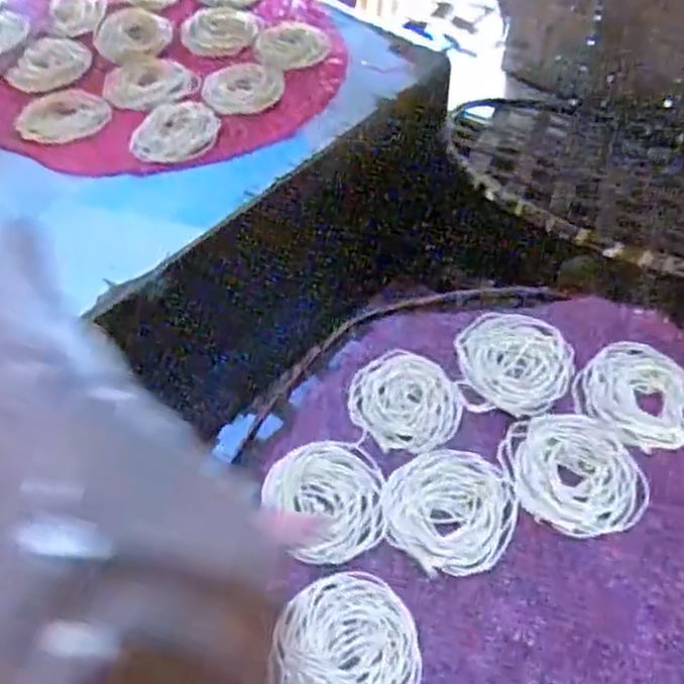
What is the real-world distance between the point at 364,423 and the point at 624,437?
16.3 cm

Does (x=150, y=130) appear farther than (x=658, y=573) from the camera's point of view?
Yes

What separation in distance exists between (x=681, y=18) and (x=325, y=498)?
0.612 meters

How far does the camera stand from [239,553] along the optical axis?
160 millimetres

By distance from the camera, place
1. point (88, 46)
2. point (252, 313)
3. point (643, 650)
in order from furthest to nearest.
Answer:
point (88, 46) → point (252, 313) → point (643, 650)

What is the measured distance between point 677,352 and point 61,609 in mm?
450

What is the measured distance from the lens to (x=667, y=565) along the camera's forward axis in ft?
1.310

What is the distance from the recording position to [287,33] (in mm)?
668

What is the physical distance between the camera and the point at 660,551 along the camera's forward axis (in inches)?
15.92

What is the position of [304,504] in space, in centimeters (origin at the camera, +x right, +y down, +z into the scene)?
(-2.2, 9.7, 41.9)

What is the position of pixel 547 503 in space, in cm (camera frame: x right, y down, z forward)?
(12.1, 9.6, 41.8)

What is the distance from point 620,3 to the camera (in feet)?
2.411

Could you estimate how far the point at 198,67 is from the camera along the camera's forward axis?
63.6 centimetres

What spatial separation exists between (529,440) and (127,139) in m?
0.396

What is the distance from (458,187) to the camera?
56.0 cm

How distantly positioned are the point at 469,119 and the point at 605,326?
28.1 centimetres

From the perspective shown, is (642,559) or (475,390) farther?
(475,390)

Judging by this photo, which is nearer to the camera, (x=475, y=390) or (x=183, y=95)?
(x=475, y=390)

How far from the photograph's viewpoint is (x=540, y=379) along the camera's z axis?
0.467m

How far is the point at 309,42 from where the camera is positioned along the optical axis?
0.661 meters

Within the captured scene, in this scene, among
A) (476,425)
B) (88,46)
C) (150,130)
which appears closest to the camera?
(476,425)

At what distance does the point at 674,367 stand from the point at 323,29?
1.457 ft

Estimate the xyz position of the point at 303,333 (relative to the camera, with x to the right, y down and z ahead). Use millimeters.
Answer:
(-27, -6, 497)
